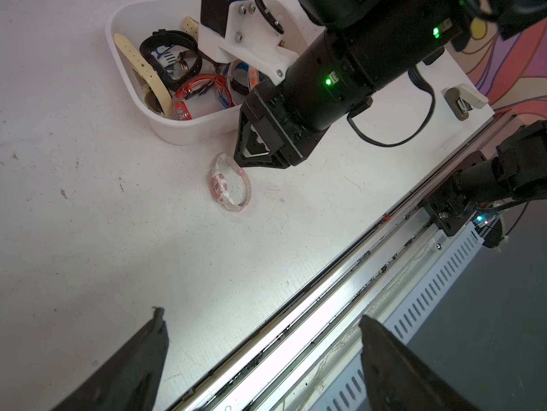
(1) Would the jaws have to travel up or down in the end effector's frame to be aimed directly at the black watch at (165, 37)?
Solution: up
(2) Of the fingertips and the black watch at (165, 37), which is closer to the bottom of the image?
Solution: the fingertips
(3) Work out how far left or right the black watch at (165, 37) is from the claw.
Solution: 122 millimetres left
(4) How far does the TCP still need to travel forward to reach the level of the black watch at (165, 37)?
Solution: 290 millimetres
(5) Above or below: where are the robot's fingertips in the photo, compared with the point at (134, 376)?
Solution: above
